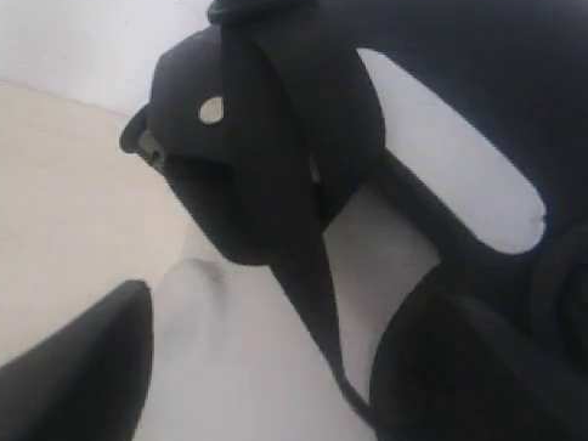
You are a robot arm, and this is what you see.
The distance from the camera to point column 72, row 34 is 0.574 meters.
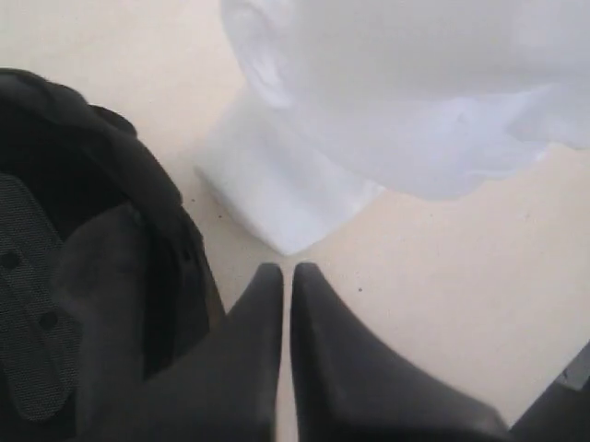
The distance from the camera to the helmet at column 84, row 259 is 0.270 meters.
